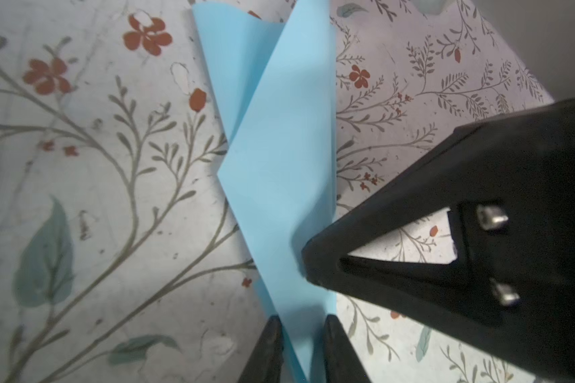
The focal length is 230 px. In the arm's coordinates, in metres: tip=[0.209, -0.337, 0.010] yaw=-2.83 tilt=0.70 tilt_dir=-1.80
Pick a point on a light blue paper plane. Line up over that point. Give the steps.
Light blue paper plane: at (279, 167)
Going straight down, the gripper lands at: (297, 325)
Offset right in the image: about -0.009 m
Offset up in the image: about 0.065 m
Image right, in the arm's axes = (cos(yaw), sin(yaw)) = (cos(-2.83), sin(-2.83)) = (-0.952, -0.307)
Image up, in the arm's axes = (-sin(yaw), cos(yaw)) = (0.307, -0.952)
Move = offset right * image right + offset up * image up = -0.009 * (-0.952, -0.307) + 0.065 * (0.307, -0.952) = (0.029, -0.059) m
Target = tip + move = (0.209, -0.337) + (0.029, -0.059) = (0.238, -0.396) m
Distance to move = sqrt(0.029^2 + (-0.059)^2) = 0.066 m
Lined up before moving (within 0.02 m)? 0.066 >= 0.02, so no
